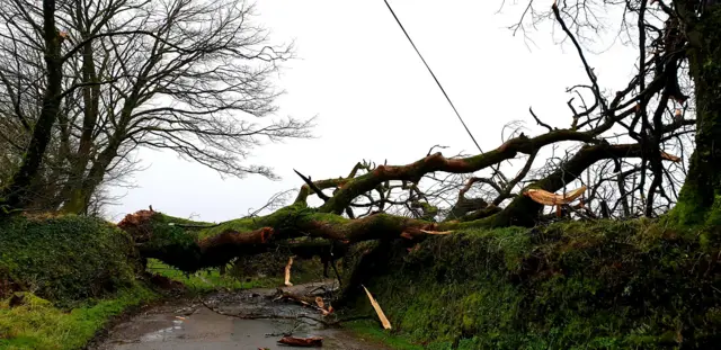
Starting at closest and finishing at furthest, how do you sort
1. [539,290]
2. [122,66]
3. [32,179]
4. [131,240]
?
[539,290] < [32,179] < [131,240] < [122,66]

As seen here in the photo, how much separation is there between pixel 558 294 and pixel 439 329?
219cm

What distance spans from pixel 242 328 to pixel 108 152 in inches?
396

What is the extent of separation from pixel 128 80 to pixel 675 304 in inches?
627

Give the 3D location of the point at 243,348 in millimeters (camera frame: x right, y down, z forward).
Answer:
(-1509, 2245, 6812)

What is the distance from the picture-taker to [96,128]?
15.0 metres

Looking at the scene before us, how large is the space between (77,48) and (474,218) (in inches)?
289

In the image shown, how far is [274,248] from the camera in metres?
11.0

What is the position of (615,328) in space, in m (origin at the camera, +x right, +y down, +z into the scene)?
(2.08, 1.25, 4.29)

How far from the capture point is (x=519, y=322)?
17.5 feet

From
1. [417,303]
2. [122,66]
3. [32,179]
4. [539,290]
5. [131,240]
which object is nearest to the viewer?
[539,290]

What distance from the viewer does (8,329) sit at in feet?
17.4

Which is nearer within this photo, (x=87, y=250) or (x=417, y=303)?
(x=417, y=303)

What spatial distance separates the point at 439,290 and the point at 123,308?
566 centimetres

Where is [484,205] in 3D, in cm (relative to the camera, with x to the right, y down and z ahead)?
(241, 59, 1017)

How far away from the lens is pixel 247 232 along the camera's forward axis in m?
10.6

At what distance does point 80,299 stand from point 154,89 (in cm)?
935

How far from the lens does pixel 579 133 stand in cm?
931

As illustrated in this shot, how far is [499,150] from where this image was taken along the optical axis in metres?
9.81

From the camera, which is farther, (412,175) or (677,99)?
(412,175)

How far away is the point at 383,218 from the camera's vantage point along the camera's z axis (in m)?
8.86

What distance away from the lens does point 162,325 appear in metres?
8.39

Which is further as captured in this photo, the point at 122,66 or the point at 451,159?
the point at 122,66
